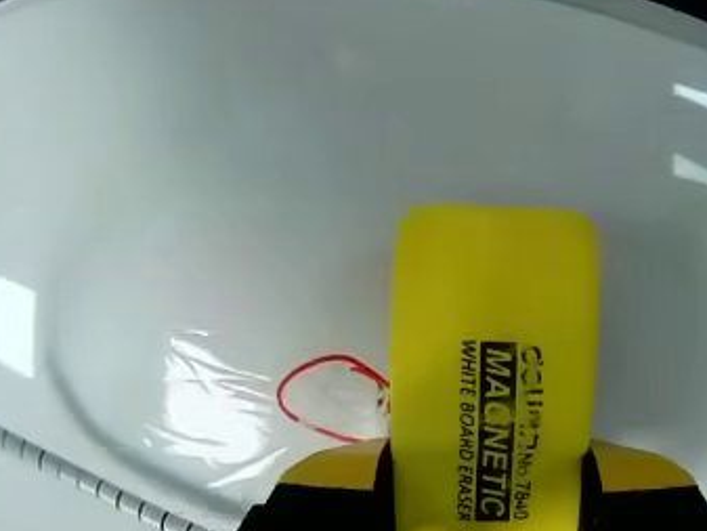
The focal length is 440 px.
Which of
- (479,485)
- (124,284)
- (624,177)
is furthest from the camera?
(124,284)

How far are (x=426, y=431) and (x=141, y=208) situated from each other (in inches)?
5.00

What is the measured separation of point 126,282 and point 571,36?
184mm

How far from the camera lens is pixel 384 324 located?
0.132m

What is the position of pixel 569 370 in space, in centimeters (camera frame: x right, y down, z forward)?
(4.3, 2.2, 8.1)

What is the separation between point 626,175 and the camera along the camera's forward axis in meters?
0.122

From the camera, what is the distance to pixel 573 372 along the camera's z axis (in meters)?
0.081

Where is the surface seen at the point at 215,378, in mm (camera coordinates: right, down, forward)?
(-48, 37, 141)

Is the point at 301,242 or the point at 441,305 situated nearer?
the point at 441,305

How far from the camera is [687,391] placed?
4.40 inches

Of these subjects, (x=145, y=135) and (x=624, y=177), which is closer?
(x=624, y=177)

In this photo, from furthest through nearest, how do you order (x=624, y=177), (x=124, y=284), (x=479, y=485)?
1. (x=124, y=284)
2. (x=624, y=177)
3. (x=479, y=485)

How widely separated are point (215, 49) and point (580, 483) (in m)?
0.182

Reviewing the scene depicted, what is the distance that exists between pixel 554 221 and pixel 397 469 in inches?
2.50

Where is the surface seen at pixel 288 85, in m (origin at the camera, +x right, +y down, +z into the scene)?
(-0.026, -0.061, 0.145)

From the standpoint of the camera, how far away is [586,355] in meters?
0.081

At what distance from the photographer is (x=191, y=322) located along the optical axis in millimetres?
144

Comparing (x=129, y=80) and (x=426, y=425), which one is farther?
(x=129, y=80)

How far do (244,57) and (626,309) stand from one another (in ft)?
0.525

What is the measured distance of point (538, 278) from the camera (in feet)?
0.277

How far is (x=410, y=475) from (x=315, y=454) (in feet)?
0.071

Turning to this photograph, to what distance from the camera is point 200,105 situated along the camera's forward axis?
0.496 ft

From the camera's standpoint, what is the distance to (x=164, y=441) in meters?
0.144
